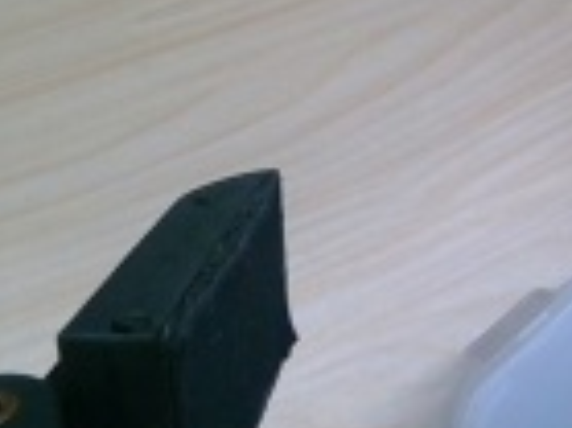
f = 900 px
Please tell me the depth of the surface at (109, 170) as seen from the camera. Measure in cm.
30.0 centimeters

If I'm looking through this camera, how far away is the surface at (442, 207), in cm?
27.9 centimeters

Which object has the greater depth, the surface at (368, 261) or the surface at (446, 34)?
the surface at (446, 34)

